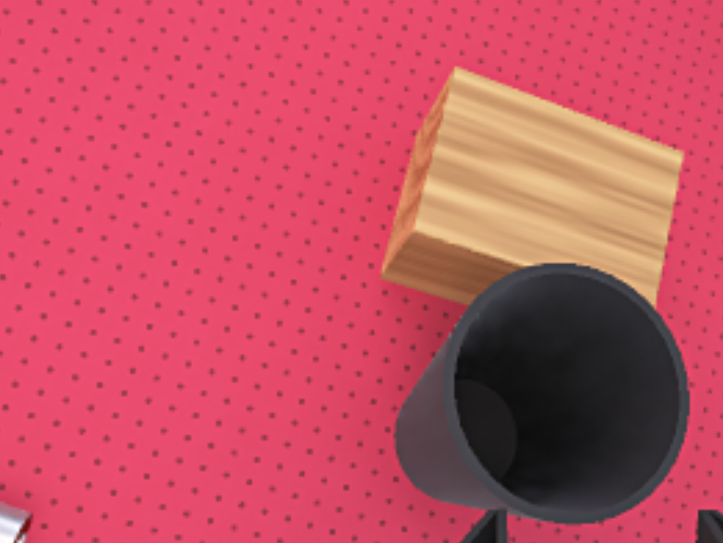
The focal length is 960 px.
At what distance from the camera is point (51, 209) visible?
34.9 cm

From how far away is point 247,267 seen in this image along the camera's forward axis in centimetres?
35.5

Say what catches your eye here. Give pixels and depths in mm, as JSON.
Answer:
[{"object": "cup", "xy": [549, 400], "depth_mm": 322}, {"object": "block", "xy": [527, 195], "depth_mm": 319}]

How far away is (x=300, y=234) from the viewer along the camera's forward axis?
361 millimetres

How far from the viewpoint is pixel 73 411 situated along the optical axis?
0.331 meters

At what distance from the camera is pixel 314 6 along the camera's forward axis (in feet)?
1.271

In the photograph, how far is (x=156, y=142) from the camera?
0.362 metres
